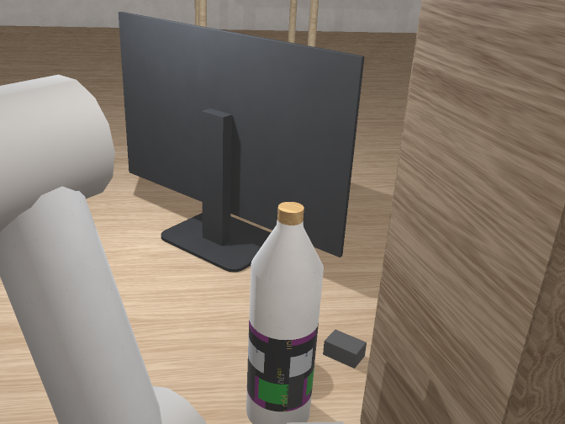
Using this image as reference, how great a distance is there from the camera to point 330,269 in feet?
3.820

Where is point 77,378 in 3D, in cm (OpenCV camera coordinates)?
(-15.9, 12.9, 45.8)

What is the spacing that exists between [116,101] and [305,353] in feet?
5.334

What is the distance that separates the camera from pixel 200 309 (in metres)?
1.024

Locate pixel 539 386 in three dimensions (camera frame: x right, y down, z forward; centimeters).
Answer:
(20.9, 14.2, 49.1)

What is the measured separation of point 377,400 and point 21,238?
0.490m

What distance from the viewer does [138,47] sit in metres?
1.202

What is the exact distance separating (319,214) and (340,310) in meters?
0.172

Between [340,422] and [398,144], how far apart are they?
4.019 ft

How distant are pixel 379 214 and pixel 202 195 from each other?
1.451ft

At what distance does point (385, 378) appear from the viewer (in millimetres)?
718

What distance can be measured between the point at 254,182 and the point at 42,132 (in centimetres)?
71.3

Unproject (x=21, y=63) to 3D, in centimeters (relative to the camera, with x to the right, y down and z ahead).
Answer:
(-114.1, -64.9, 257.5)

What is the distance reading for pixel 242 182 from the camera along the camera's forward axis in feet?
3.766

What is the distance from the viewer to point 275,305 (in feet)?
2.285

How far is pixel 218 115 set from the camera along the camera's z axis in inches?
43.05

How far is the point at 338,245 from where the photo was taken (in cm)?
105.4

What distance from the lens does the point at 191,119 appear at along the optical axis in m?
1.177
